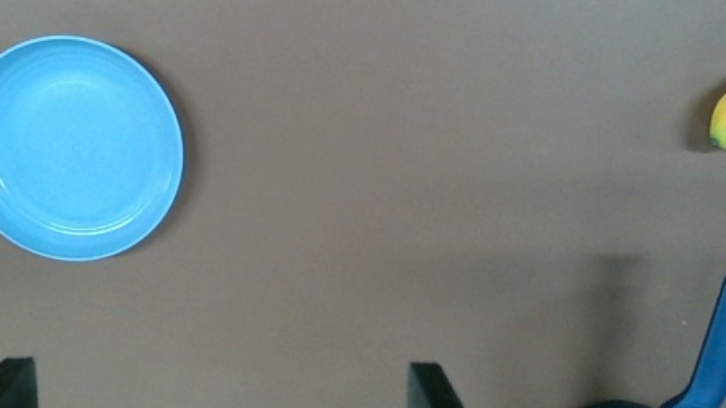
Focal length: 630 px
How far would my fingertips travel in a straight line to get to the blue plate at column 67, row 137? Use centimeters. Number only. Answer: 43.6
